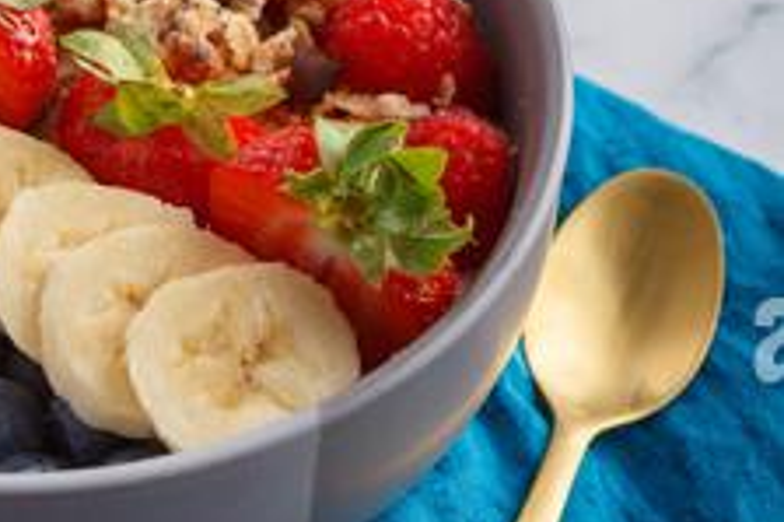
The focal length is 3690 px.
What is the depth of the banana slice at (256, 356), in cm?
53.5
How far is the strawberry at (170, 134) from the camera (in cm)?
55.7
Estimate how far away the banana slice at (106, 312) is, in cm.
53.6
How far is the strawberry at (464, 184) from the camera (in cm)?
56.1
